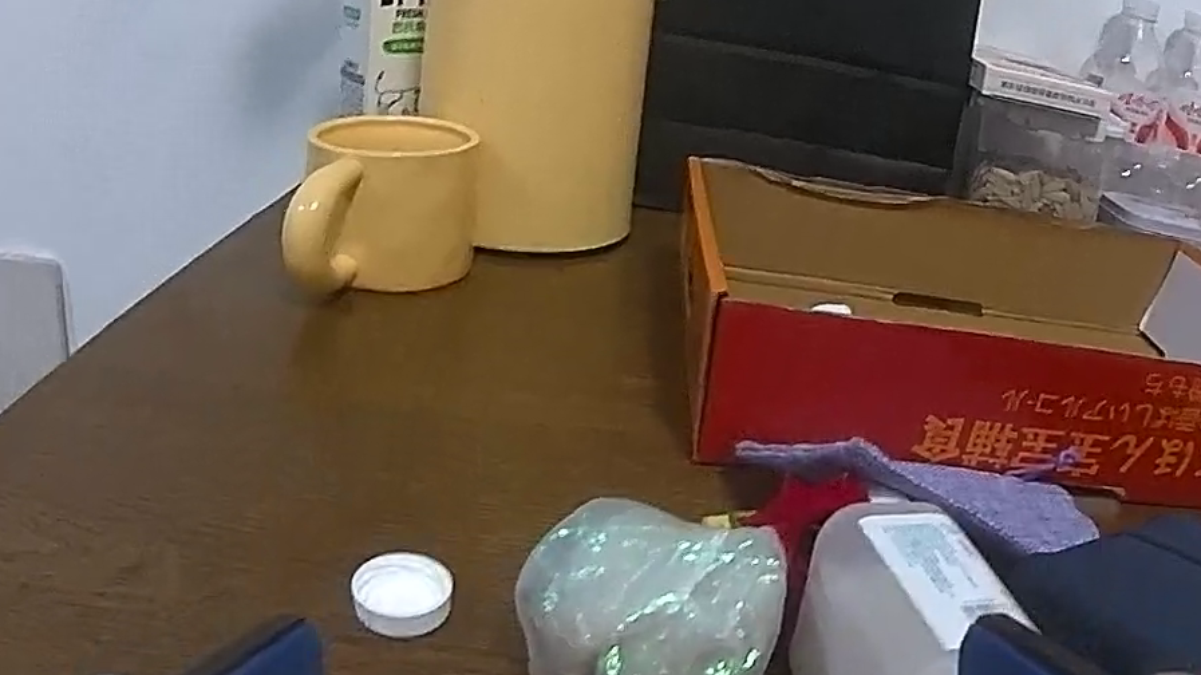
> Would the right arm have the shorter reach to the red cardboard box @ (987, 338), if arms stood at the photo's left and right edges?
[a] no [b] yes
[b] yes
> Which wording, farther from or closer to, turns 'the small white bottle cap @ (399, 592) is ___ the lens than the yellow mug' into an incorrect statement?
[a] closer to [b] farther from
[b] farther from
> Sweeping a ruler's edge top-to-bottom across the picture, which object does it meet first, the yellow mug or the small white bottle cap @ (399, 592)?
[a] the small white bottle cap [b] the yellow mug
[b] the yellow mug
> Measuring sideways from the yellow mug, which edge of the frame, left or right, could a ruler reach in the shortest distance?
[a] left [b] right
[a] left
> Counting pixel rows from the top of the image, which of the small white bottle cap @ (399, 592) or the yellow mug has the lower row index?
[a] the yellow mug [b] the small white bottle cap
[a] the yellow mug
